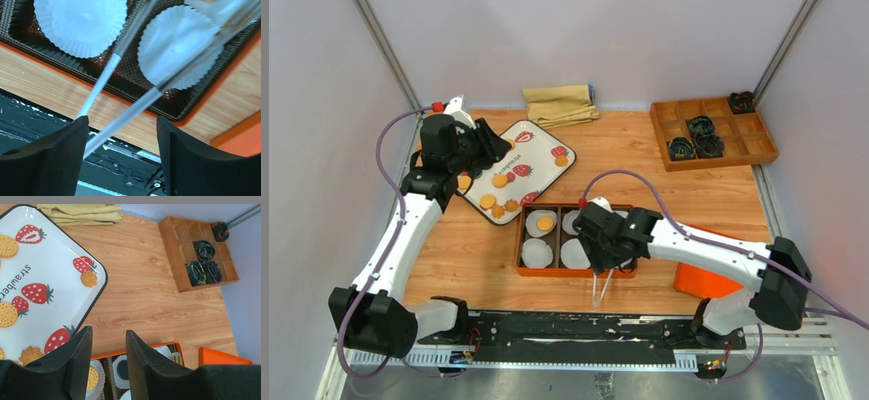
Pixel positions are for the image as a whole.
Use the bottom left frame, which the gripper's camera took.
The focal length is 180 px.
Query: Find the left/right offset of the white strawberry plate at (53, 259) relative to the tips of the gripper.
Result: Approximately 13.2 cm left.
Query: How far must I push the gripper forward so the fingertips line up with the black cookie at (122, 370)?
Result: The black cookie at (122, 370) is 8.4 cm ahead.
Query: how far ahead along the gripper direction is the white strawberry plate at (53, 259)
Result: Looks like 27.4 cm.
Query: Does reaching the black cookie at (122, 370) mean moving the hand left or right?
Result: The answer is right.
